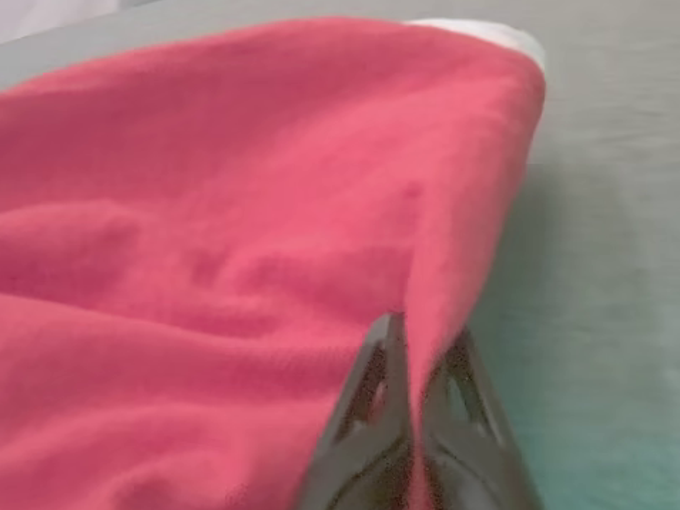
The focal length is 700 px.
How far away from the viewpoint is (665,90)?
17.4 cm

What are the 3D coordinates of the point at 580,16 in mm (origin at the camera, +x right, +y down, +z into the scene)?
(74, -73, 211)

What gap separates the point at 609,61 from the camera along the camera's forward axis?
0.189 metres

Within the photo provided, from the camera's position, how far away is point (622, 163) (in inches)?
6.27

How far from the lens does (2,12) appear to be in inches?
65.80

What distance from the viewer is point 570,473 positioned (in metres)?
0.115

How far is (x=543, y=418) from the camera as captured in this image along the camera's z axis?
123 millimetres

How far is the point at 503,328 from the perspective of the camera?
0.453ft

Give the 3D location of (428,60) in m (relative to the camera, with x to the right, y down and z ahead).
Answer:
(0.018, -0.039, 0.141)

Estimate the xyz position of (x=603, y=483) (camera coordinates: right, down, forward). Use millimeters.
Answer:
(44, 38, 112)

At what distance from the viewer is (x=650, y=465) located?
11.2 cm

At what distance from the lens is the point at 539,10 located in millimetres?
220
